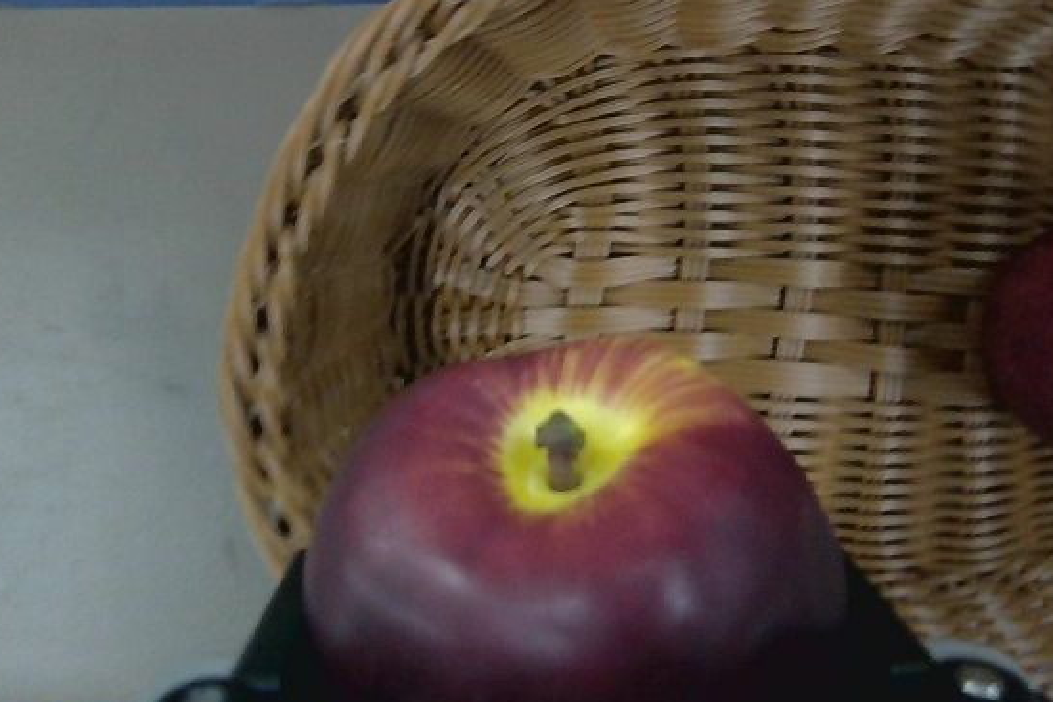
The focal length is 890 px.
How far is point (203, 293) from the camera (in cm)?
28.0
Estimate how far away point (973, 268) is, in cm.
28.5
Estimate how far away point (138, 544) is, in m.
0.29
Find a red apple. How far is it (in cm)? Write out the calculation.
Position in the image: (565, 528)
Edge pixels: (316, 526), (829, 526)
Apparent size = 829 − 316 = 513 px
Actual size ≈ 8.2 cm
Distance from the camera = focal length × actual size / apparent size = 890 × 8.2 / 513 = 14.2 cm
